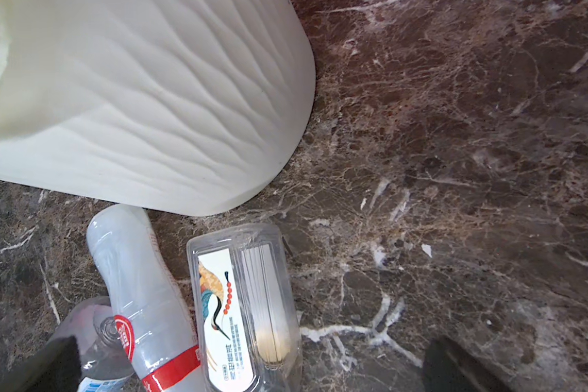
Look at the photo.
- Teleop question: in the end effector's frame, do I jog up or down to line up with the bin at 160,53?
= up
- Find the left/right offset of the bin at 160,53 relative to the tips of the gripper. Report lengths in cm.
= 4.1 to the left
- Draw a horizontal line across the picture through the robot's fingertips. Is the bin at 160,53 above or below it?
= Above
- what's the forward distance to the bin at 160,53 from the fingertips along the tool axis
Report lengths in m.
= 0.097
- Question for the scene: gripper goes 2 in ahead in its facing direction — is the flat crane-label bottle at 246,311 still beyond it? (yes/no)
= Yes
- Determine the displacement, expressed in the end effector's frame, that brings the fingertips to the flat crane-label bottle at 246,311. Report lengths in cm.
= 0.3 to the left; 8.5 down; 8.7 forward
